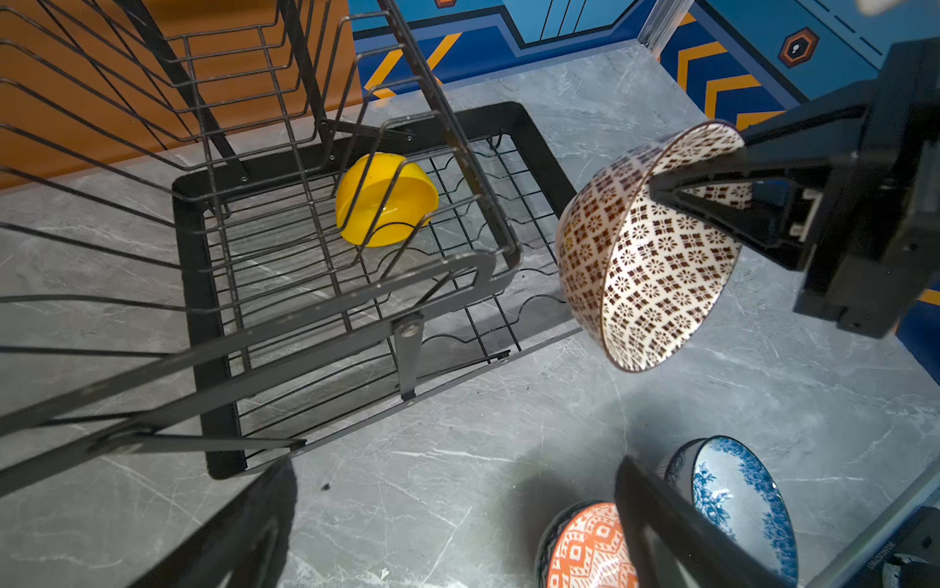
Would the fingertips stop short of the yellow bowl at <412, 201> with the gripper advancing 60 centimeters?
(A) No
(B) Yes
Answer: A
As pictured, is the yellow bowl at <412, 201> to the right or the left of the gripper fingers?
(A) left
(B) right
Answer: A
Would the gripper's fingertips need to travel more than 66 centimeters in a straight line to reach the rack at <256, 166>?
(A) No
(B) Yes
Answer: A
